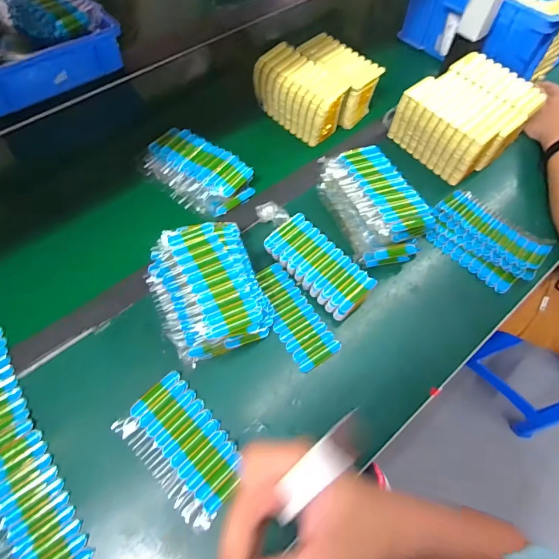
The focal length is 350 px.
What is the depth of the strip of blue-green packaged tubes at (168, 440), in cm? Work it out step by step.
Edges: (142, 395), (225, 501)
Actual span ~ 15.5 cm
Apparent span = sqrt((225 - 142)**2 + (501 - 395)**2) = 135 px
Distance = focal length * actual span / apparent span = 350 * 15.5 / 135 = 40.2 cm
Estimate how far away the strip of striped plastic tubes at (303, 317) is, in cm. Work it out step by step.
Edges: (260, 271), (323, 362)
Actual span ~ 15.2 cm
Apparent span = sqrt((323 - 260)**2 + (362 - 271)**2) = 111 px
Distance = focal length * actual span / apparent span = 350 * 15.2 / 111 = 47.9 cm
